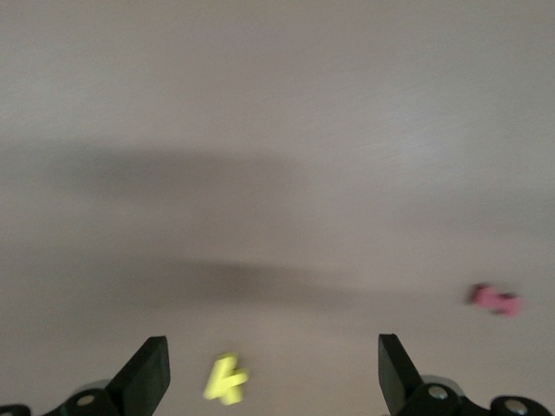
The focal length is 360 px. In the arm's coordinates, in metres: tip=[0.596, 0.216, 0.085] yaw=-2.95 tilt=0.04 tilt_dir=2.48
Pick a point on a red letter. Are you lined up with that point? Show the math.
Red letter: at (494, 299)
Spot straight below the gripper: (277, 275)
Offset right in the picture ≈ 0.159 m
Offset up in the picture ≈ -0.021 m
Picture right, in the arm's axes = (cos(yaw), sin(yaw)) = (cos(-2.95), sin(-2.95)) = (-0.982, -0.190)
Picture up, in the arm's axes = (-sin(yaw), cos(yaw)) = (0.190, -0.982)
Move = offset right * picture right + offset up * picture up = 0.159 * (-0.982, -0.190) + (-0.021) * (0.190, -0.982) = (-0.160, -0.010) m
Target = tip + move = (0.596, 0.216) + (-0.160, -0.010) = (0.436, 0.206) m
Length of the move = sqrt((-0.160)^2 + (-0.010)^2) = 0.160 m
Lined up (within 0.02 m)? 0.160 >= 0.02, so no
